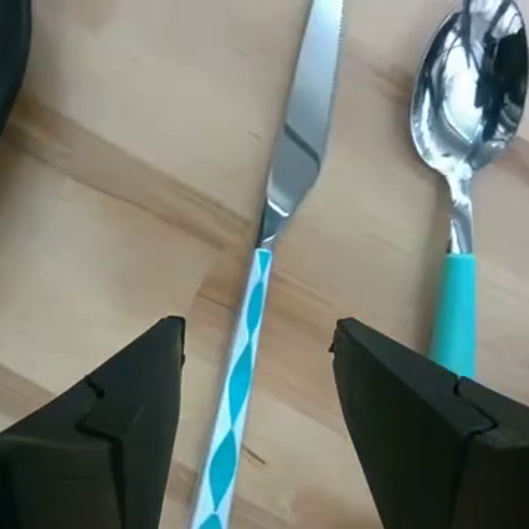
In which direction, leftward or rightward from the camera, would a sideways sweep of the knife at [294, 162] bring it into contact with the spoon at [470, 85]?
rightward
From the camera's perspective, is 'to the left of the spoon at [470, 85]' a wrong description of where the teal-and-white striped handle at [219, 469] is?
no
